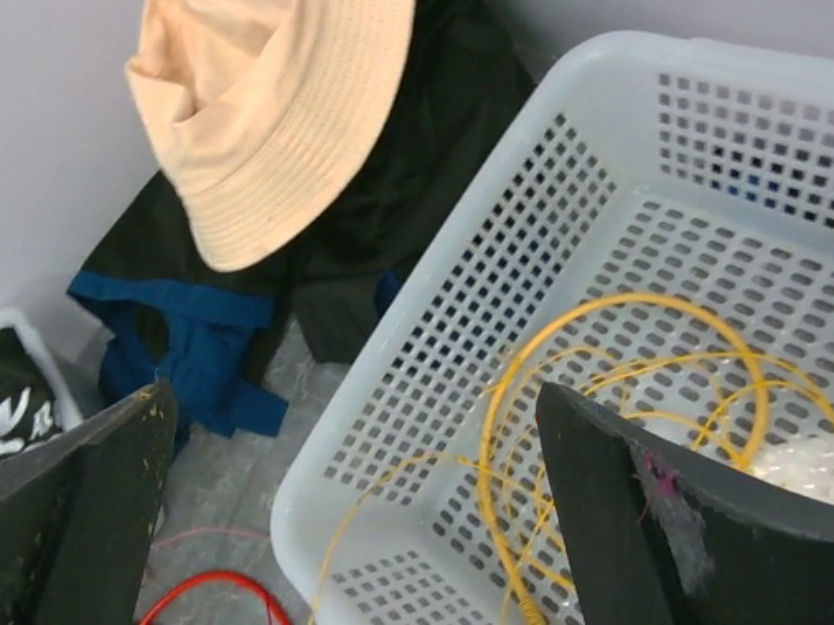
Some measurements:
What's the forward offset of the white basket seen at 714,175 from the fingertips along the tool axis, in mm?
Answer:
218 millimetres.
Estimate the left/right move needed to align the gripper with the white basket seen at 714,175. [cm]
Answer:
Right by 20.6 centimetres.
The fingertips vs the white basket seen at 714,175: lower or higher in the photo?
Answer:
Lower.
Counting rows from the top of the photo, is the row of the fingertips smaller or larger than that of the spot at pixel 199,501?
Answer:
Smaller.
